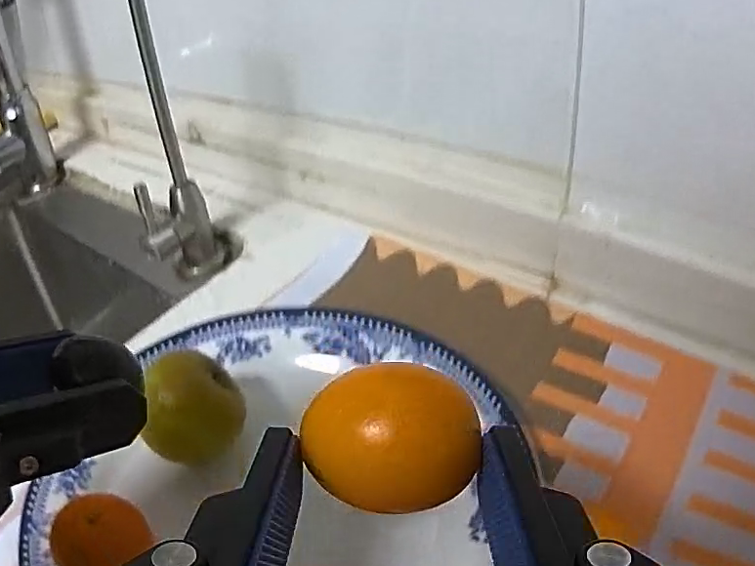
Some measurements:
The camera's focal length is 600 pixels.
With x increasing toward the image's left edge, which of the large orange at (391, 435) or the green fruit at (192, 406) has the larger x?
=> The green fruit.
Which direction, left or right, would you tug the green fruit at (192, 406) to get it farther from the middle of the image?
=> Left.
